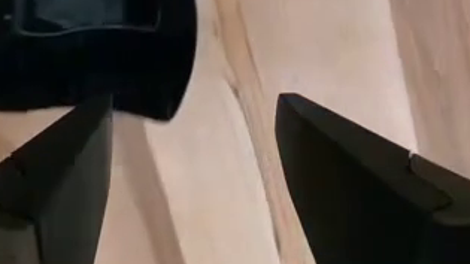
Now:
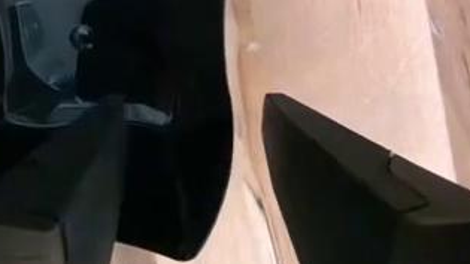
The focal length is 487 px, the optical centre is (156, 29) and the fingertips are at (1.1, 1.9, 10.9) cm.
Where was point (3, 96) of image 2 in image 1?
[13, 15]
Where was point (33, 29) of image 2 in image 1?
out of view
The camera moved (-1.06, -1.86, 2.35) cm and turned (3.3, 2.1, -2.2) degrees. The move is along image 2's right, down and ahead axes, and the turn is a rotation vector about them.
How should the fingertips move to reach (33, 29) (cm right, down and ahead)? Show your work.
In image 1: out of view, so can't triangulate
Depth ~ 11.7 cm
Right of the camera = (x - centre x) * depth / focal length = (33 - 156) * 11.7 / 487 = -3.0 cm
Down from the camera = (y - centre y) * depth / focal length = (29 - 29) * 11.7 / 487 = 0.0 cm
Offset = (right, down, depth) - fingertips = (-3.0, 0.0, 11.7) - (1.1, 1.9, 10.9) = (-4.1, -1.9, 0.8) cm
Between the fingers? maybe
